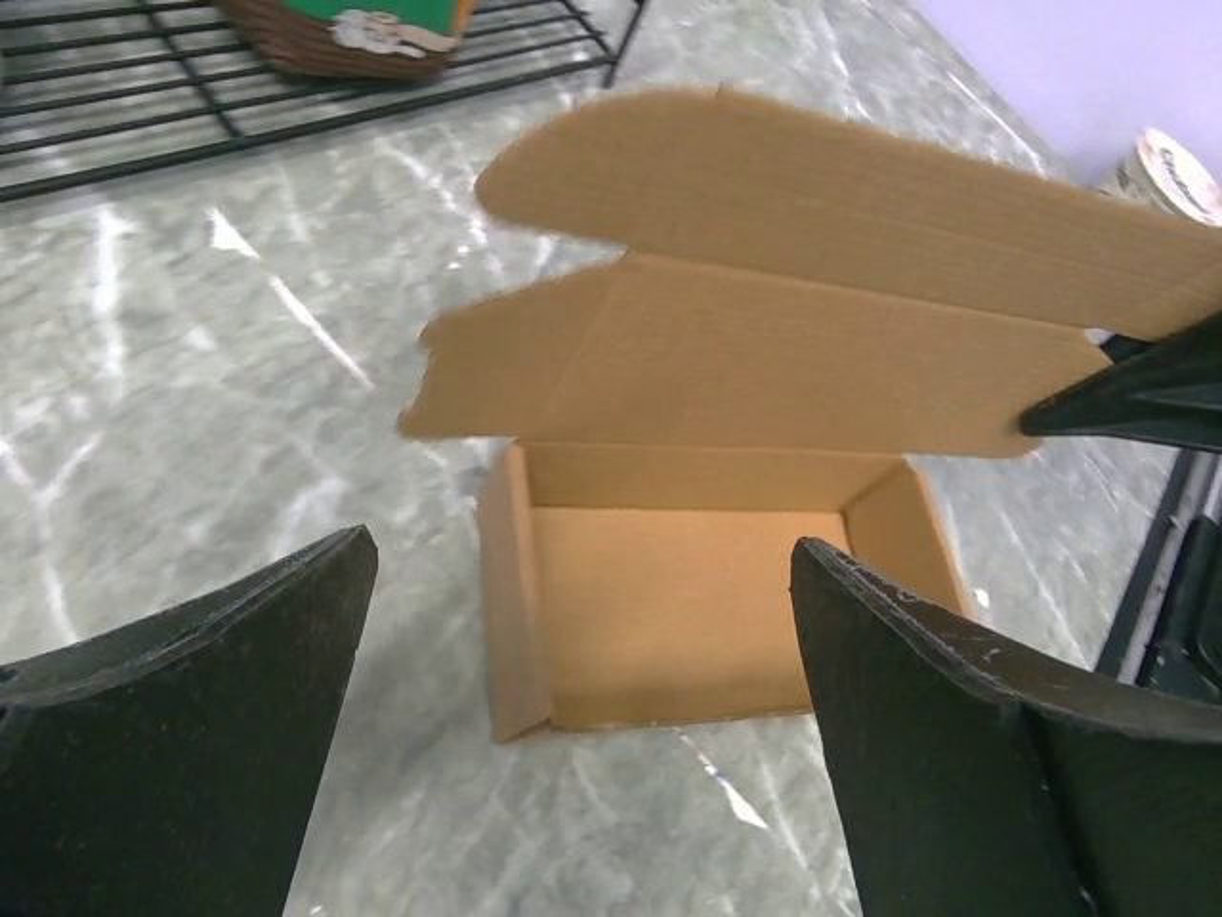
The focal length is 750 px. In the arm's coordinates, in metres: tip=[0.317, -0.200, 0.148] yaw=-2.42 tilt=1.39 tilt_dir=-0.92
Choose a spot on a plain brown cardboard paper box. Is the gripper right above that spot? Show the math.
Plain brown cardboard paper box: pixel (837, 297)
Going straight down, the gripper lands at: (450, 682)
Error right in the image: about 0.069 m
Error up in the image: about 0.081 m
Image right, in the arm's axes = (cos(yaw), sin(yaw)) = (cos(-2.42), sin(-2.42)) = (-0.751, -0.661)
Image up, in the arm's axes = (-sin(yaw), cos(yaw)) = (0.661, -0.751)
Move = error right * image right + error up * image up = 0.069 * (-0.751, -0.661) + 0.081 * (0.661, -0.751) = (0.002, -0.106) m
New position = tip + move = (0.317, -0.200) + (0.002, -0.106) = (0.319, -0.306) m
Length of the move = sqrt(0.002^2 + (-0.106)^2) = 0.106 m
Lined up (within 0.02 m)? 0.106 >= 0.02, so no
